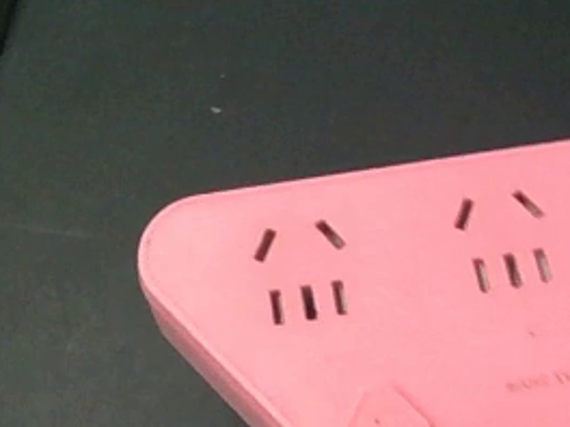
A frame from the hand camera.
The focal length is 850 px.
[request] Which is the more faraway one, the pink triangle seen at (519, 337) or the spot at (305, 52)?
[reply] The spot at (305, 52).
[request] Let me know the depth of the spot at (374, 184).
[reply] 18.0 cm.
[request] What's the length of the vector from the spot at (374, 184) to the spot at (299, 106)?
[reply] 8.9 cm.
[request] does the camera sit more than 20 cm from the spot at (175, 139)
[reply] Yes.
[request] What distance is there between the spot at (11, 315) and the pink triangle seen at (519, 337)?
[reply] 14.3 cm.
